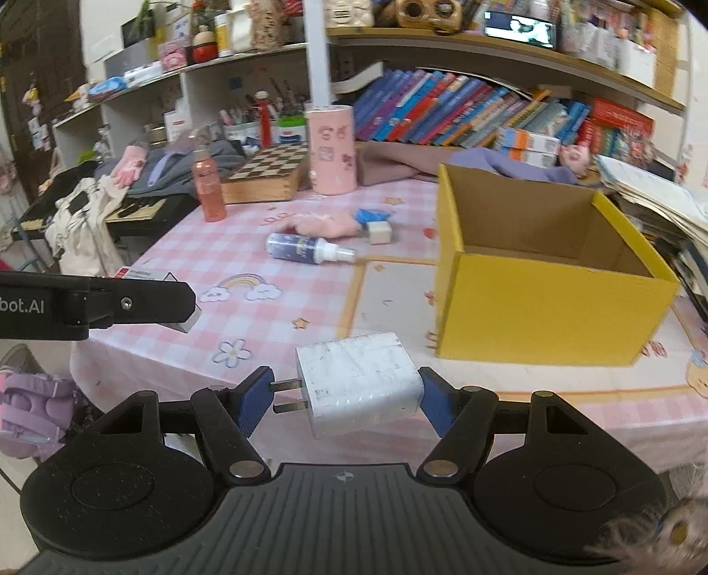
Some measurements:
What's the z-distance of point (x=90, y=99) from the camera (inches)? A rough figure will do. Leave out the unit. 29
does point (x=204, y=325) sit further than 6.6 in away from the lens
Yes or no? Yes
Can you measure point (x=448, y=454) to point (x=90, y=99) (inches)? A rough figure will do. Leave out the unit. 52
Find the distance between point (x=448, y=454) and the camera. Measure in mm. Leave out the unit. 61
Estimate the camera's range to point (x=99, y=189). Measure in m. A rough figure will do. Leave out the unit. 0.65
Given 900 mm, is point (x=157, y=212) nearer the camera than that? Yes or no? Yes
